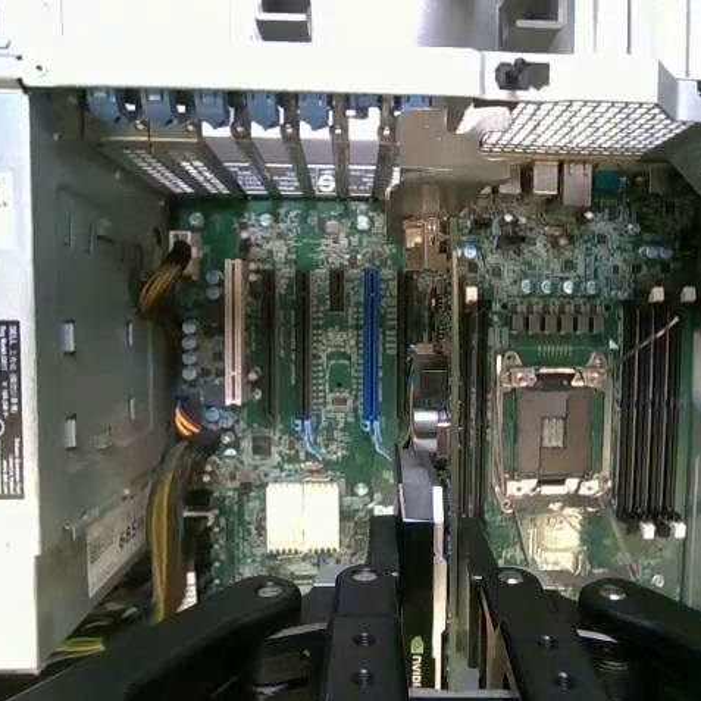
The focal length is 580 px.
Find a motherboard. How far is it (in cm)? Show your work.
Pixel: (338, 322)
Endpoints: (178, 382), (685, 382)
Apparent size = 685 - 178 = 507 px
Real size ≈ 31.6 cm
Distance from the camera = focal length × real size / apparent size = 580 × 31.6 / 507 = 36.1 cm
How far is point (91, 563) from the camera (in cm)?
25.2
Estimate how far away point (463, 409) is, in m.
0.357
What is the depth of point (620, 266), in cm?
36.2
